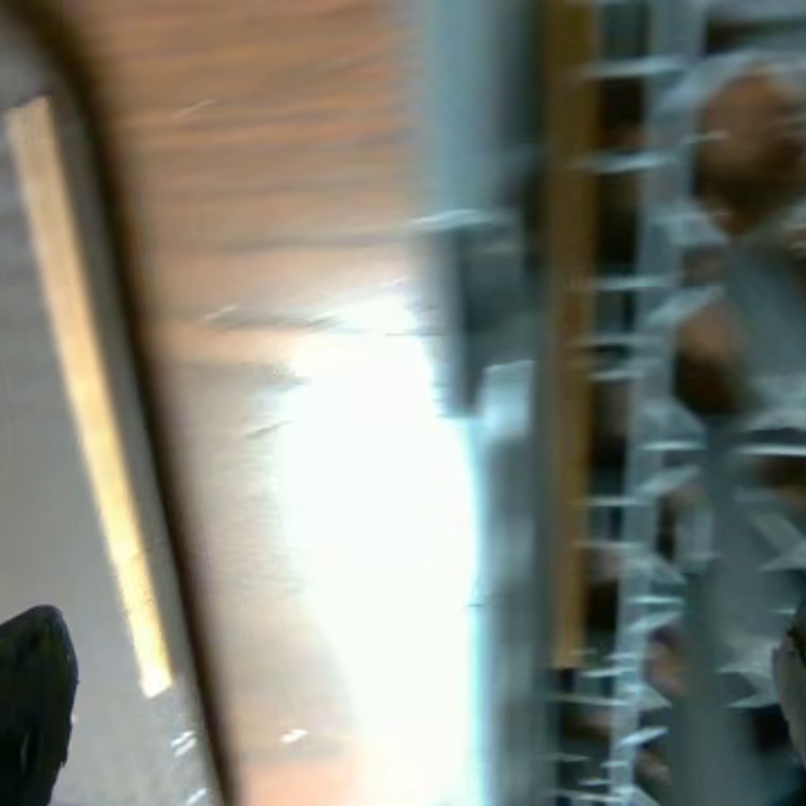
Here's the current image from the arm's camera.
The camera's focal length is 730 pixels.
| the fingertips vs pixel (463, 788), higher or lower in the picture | higher |
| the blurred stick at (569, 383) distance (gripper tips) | 12cm |
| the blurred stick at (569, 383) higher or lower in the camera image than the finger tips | higher |
